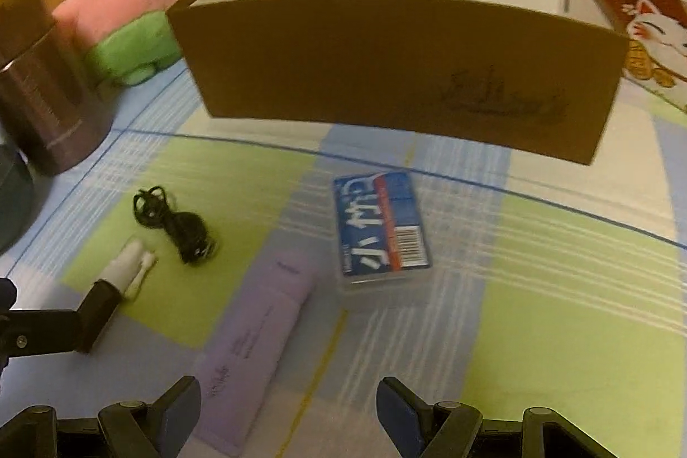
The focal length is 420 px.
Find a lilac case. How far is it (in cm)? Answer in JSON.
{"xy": [257, 346], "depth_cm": 21.4}
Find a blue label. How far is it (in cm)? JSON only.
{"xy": [380, 228], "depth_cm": 22.5}
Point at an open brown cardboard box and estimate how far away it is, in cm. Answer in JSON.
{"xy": [402, 66], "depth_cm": 25.3}
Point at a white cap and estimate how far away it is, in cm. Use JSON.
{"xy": [117, 284], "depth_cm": 26.5}
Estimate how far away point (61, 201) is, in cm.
35.5
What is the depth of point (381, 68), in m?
0.26
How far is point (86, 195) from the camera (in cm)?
35.0
